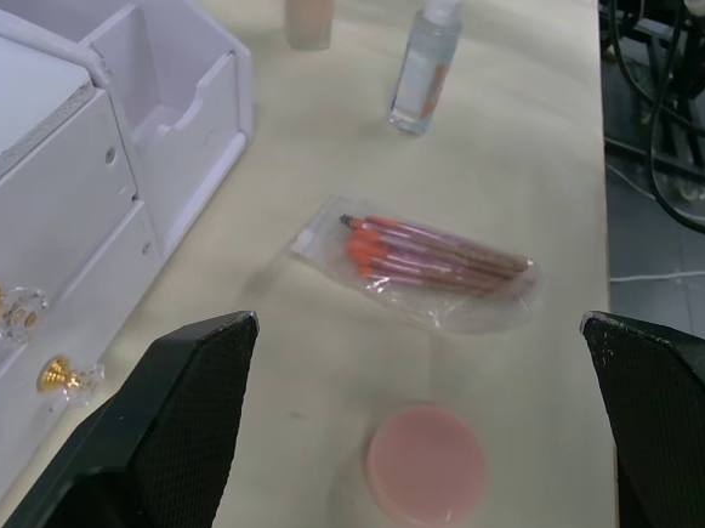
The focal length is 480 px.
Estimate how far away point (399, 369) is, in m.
0.252
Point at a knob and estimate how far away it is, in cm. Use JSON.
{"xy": [79, 385], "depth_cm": 19.3}
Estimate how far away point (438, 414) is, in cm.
23.2
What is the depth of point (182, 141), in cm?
24.0
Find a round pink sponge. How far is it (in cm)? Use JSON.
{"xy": [424, 458], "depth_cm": 21.9}
